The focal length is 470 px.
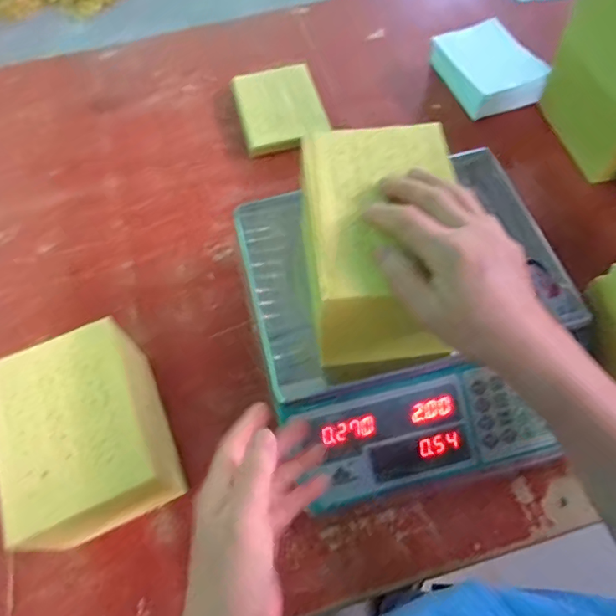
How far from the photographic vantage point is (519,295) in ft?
1.02

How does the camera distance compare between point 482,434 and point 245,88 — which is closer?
point 482,434

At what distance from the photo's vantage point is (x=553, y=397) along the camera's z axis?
30.4 cm

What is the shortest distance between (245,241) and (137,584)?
34.2 centimetres

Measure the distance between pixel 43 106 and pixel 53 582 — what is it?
686 millimetres

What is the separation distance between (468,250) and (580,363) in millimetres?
106

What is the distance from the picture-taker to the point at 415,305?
315 millimetres

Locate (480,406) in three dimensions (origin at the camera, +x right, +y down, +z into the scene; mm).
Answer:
(160, 91, 439)

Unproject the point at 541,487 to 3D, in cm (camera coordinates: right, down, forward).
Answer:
(22.4, 17.2, 45.6)

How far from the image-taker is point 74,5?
211.8 centimetres

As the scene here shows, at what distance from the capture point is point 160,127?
2.323ft

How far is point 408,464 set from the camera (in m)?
0.45

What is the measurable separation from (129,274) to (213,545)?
1.341ft

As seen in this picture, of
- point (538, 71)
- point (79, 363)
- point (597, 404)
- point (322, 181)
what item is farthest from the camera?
point (538, 71)

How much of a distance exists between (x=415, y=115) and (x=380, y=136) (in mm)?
318

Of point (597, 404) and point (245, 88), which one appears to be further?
point (245, 88)

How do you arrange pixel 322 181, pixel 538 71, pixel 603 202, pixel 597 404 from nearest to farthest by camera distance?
pixel 597 404 < pixel 322 181 < pixel 603 202 < pixel 538 71

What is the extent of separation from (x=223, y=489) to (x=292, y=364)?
15.3cm

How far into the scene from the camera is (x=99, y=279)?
58.8 cm

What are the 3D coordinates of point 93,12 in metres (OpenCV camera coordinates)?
(-1.000, -1.374, 2.149)

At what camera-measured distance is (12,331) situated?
1.816 feet

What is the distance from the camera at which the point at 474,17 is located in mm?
835

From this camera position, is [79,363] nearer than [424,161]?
No
